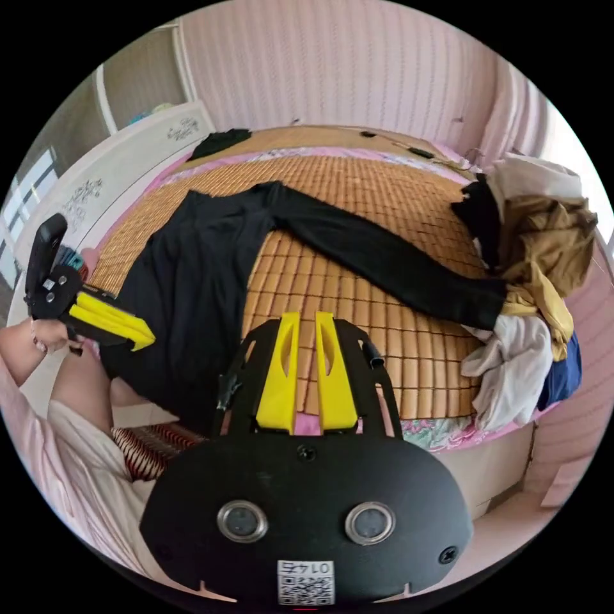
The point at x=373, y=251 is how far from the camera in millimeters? 291
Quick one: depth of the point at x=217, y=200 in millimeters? 431
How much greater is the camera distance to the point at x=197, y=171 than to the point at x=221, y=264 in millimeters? 376
